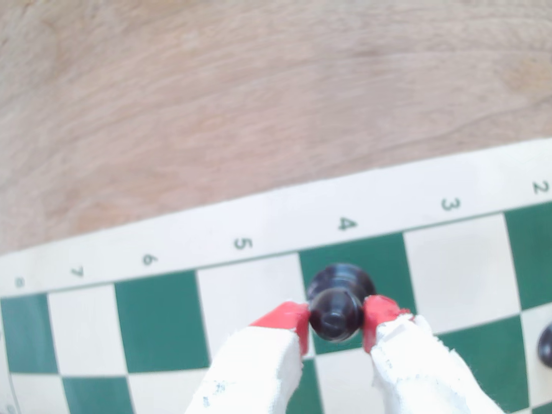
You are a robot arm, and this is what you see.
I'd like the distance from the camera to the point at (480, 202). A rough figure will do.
16 centimetres
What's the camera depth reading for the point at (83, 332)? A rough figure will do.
17 centimetres
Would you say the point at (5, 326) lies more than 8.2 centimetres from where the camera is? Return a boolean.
true
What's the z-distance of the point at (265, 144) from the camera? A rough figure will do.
18 centimetres
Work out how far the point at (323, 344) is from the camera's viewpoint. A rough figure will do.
16 centimetres
